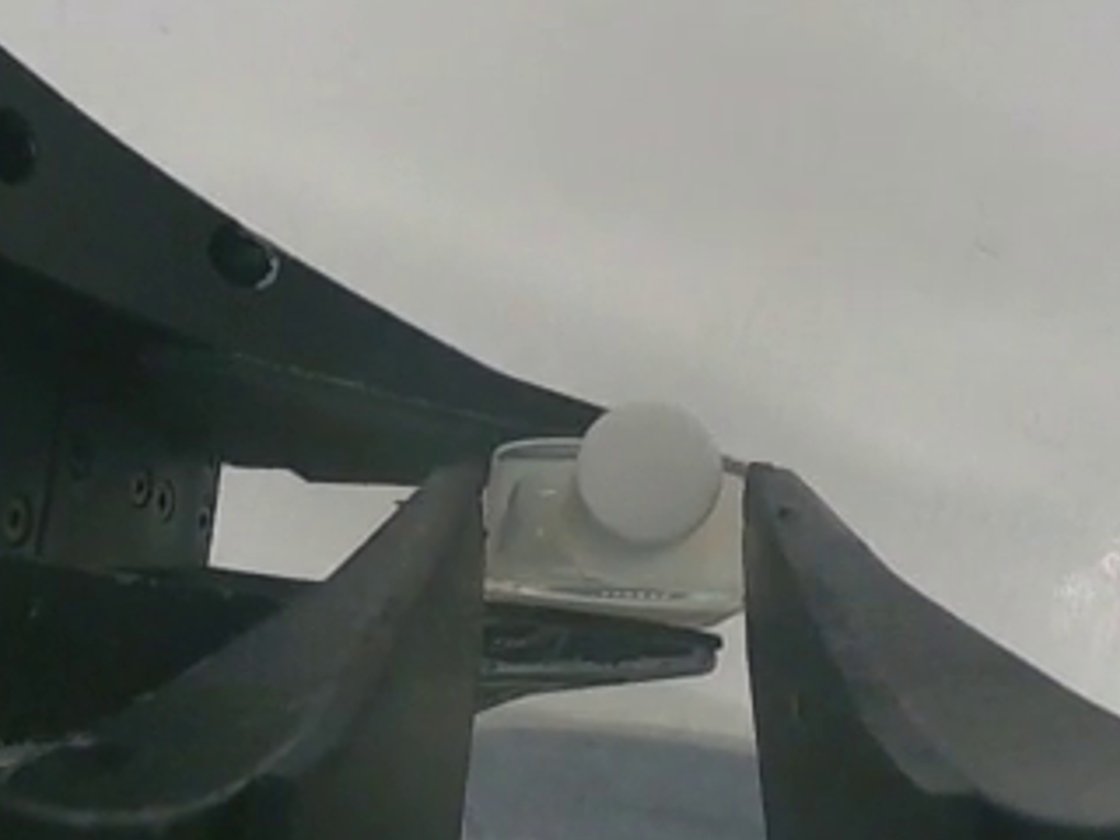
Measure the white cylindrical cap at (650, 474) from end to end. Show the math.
Real size ~ 1.8 cm
Edge pixels: (579, 474), (722, 474)
Size in the image = 722 - 579 = 143 px
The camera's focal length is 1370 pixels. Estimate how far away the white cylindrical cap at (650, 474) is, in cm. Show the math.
Depth = focal length * real size / size in the image = 1370 * 1.8 / 143 = 17.2 cm
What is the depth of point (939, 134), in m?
0.457
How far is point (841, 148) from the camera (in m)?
0.467
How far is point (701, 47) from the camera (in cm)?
48.8
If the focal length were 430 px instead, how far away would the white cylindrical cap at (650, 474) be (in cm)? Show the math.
Depth = focal length * real size / size in the image = 430 * 1.8 / 143 = 5.4 cm
